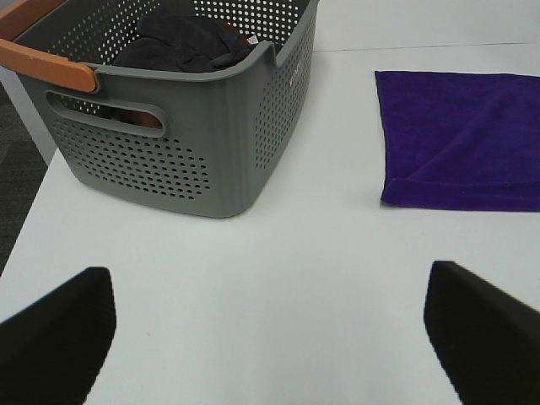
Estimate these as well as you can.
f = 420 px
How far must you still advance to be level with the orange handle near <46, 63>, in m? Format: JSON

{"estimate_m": 0.245}

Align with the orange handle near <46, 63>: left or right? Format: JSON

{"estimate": "left"}

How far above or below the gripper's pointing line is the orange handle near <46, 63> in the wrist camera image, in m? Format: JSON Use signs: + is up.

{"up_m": 0.044}

